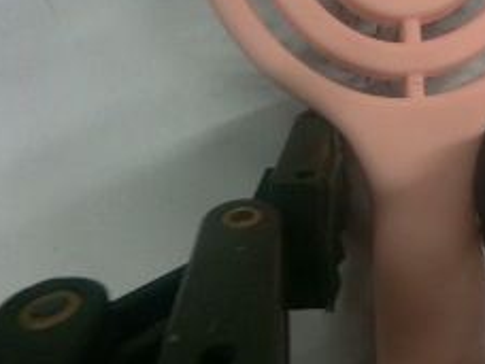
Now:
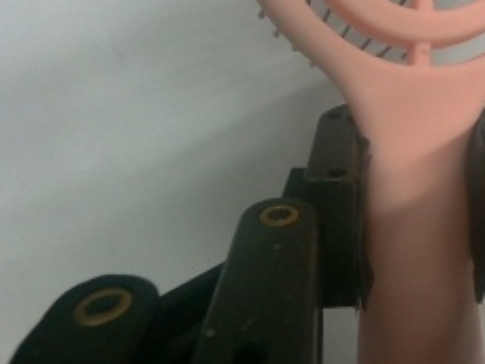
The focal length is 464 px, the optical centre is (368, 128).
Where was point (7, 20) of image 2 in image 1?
out of view
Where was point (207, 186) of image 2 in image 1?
[164, 168]
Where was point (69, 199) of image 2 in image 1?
out of view
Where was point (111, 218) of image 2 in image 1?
[47, 207]
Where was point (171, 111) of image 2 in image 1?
[114, 72]
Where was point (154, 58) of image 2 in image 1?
[88, 0]
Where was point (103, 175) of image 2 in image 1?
[32, 154]
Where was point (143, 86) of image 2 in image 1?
[76, 38]
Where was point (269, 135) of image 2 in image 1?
[240, 102]
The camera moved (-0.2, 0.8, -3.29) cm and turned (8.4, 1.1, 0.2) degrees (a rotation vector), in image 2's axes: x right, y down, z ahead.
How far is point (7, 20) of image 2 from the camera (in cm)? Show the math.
In image 1: out of view, so can't triangulate
Depth by eye ≈ 14.6 cm
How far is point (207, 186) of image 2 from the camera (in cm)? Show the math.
In image 1: (164, 168)
Lens distortion: small
Corrected for the turn = (164, 168) rotated by (-8.4, -1.1, -0.2) degrees = (148, 239)
Disparity in x = 148 - 207 = -59 px
Pixels from centre = 148 - 368 = -220 px
Depth = (focal length * move right - pixels from centre * move ahead) / disparity = (464 * (-0.2) - (-220) * (-3.29)) / (-59) = (-92.8 - 723.8) / (-59) = -816.6 / (-59) = 13.8 cm
